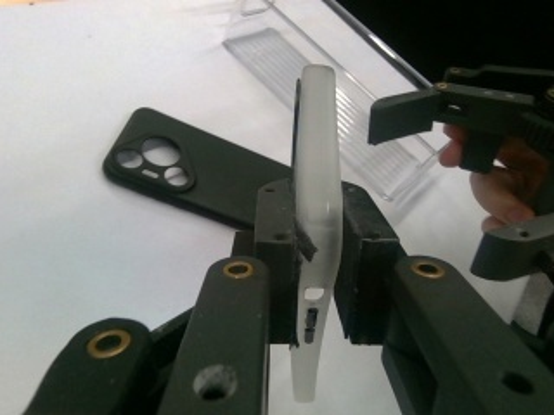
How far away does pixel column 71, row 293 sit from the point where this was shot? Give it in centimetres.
about 21.7 cm
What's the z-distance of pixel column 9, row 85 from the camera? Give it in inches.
about 10.9 in
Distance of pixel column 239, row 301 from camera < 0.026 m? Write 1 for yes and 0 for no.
0
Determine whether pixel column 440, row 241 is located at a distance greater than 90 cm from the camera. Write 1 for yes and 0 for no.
0
